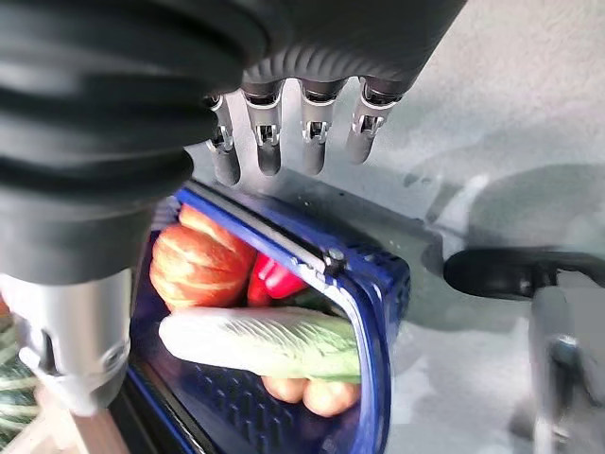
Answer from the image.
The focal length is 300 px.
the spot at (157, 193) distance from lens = 6.0 centimeters
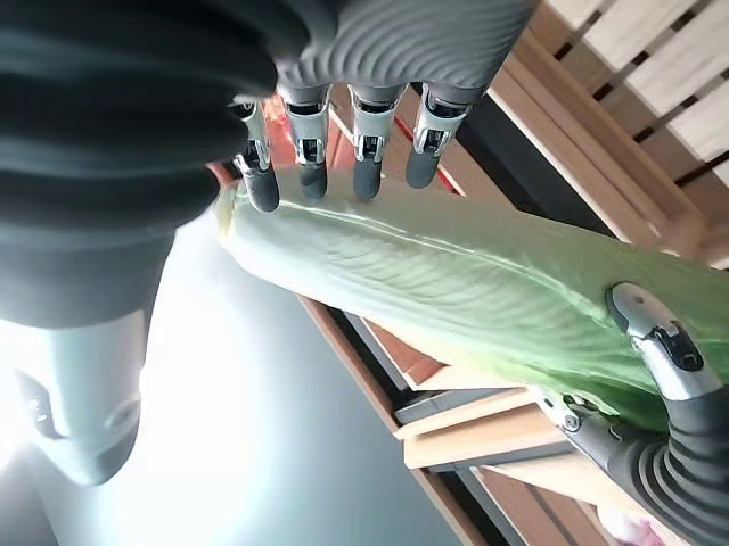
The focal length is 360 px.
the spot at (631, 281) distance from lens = 20.0 centimeters
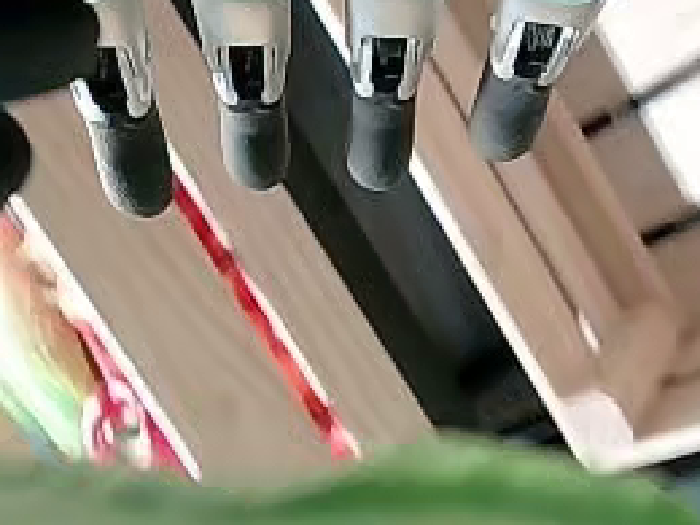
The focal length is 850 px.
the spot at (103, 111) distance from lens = 15.2 centimeters
